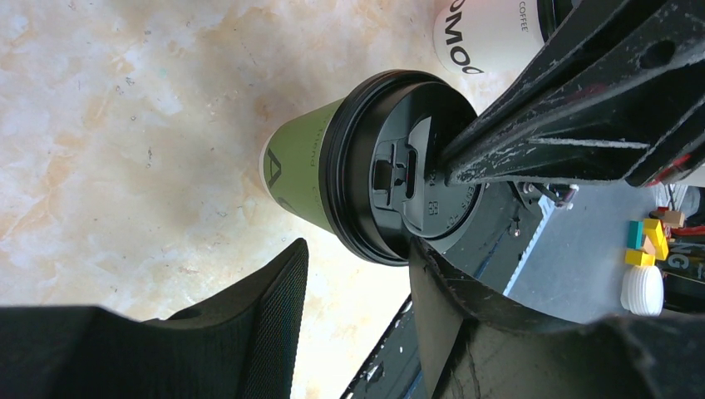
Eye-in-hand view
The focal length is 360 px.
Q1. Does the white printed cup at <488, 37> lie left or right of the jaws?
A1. Right, no doubt.

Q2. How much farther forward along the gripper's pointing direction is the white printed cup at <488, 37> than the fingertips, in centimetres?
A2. 19.4 centimetres ahead.

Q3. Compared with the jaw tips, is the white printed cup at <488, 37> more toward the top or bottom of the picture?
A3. The white printed cup at <488, 37> is nearer the top of the picture than the jaw tips.

